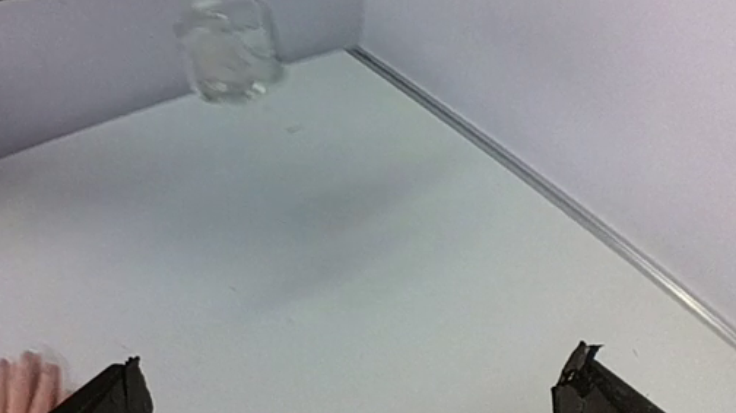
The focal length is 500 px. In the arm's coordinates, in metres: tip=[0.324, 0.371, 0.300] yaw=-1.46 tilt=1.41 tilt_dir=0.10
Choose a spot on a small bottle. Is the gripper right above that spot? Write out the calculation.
Small bottle: pixel (227, 34)
Spot straight below the gripper: below the image
Offset right in the image ≈ -0.049 m
Offset up in the image ≈ 0.113 m
Image right, in the arm's axes = (cos(yaw), sin(yaw)) = (cos(-1.46), sin(-1.46)) = (0.111, -0.994)
Image up, in the arm's axes = (-sin(yaw), cos(yaw)) = (0.994, 0.111)
Move = offset right * image right + offset up * image up = -0.049 * (0.111, -0.994) + 0.113 * (0.994, 0.111) = (0.107, 0.061) m
New position = tip + move = (0.324, 0.371) + (0.107, 0.061) = (0.431, 0.432) m
Length of the move = sqrt(0.107^2 + 0.061^2) = 0.123 m
Lined up (within 0.02 m)? 0.123 >= 0.02, so no
